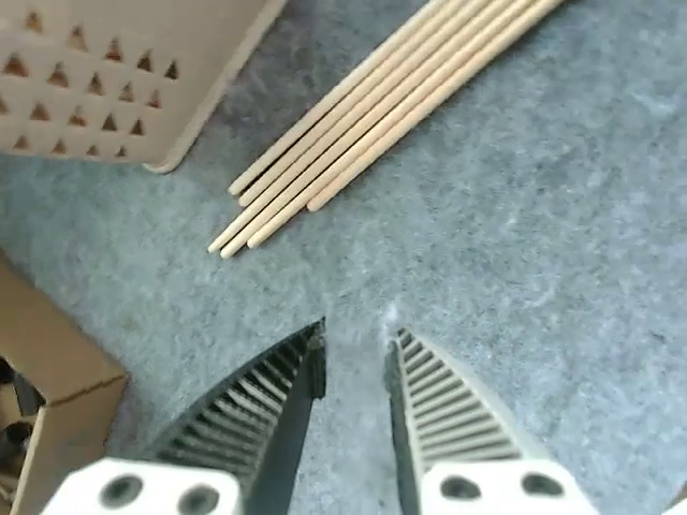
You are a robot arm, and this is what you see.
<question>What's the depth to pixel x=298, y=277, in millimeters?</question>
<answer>Close to 233 millimetres.</answer>
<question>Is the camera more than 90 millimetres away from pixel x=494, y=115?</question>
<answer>Yep</answer>
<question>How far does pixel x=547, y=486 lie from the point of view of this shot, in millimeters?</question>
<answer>The camera is 74 millimetres from pixel x=547, y=486.</answer>
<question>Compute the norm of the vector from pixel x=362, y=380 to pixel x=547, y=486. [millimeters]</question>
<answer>Looks like 152 millimetres.</answer>
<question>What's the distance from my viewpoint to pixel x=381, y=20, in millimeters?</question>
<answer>Somewhere near 210 millimetres.</answer>
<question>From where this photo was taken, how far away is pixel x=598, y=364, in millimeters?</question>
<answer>Depth: 183 millimetres.</answer>
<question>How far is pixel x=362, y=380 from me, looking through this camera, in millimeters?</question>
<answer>223 millimetres.</answer>
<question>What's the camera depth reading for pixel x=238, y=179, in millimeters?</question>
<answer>I'd estimate 235 millimetres.</answer>
